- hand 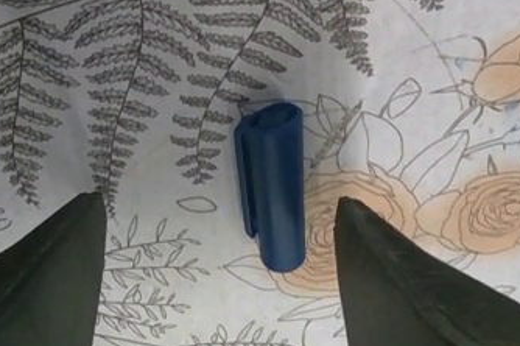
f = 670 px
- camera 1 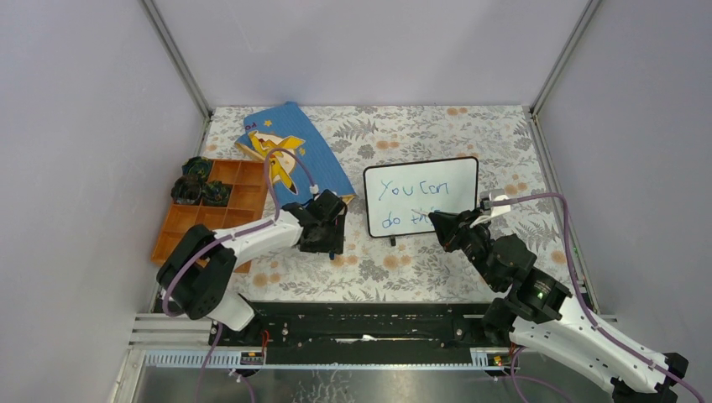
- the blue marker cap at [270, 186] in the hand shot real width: 1.5 centimetres.
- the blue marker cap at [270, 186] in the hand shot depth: 14.4 centimetres.
